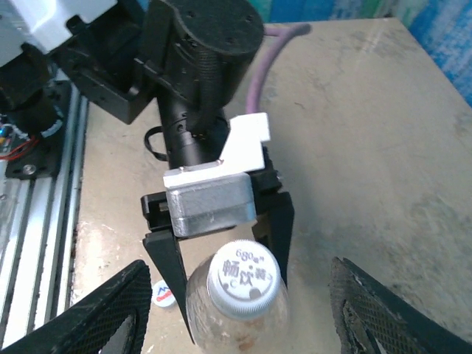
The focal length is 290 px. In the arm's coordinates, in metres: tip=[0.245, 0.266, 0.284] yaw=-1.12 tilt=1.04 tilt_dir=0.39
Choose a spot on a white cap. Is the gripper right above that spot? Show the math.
White cap: pixel (243, 282)
Where the gripper would land: (235, 285)
Gap right in the picture ≈ 0.003 m
Gap up in the picture ≈ 0.001 m
Picture right, in the arm's axes = (cos(yaw), sin(yaw)) = (cos(-1.12), sin(-1.12)) = (0.436, -0.900)
Picture up, in the arm's axes = (-sin(yaw), cos(yaw)) = (0.900, 0.436)
Move = gap right * picture right + gap up * picture up = 0.003 * (0.436, -0.900) + 0.001 * (0.900, 0.436) = (0.002, -0.002) m
Goal = tip + move = (0.245, 0.266) + (0.002, -0.002) = (0.247, 0.264) m
Length of the move = sqrt(0.002^2 + (-0.002)^2) = 0.003 m
Lined up (within 0.02 m)? 0.003 < 0.02, so yes
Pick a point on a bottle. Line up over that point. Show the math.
Bottle: pixel (238, 315)
Where the gripper would land: (235, 285)
Gap right in the picture ≈ 0.001 m
Gap up in the picture ≈ -0.010 m
Picture right, in the arm's axes = (cos(yaw), sin(yaw)) = (cos(-1.12), sin(-1.12)) = (0.436, -0.900)
Picture up, in the arm's axes = (-sin(yaw), cos(yaw)) = (0.900, 0.436)
Move = gap right * picture right + gap up * picture up = 0.001 * (0.436, -0.900) + (-0.010) * (0.900, 0.436) = (-0.009, -0.005) m
Goal = tip + move = (0.245, 0.266) + (-0.009, -0.005) = (0.236, 0.261) m
Length of the move = sqrt((-0.009)^2 + (-0.005)^2) = 0.010 m
Lined up before moving (within 0.02 m)? 0.010 < 0.02, so yes
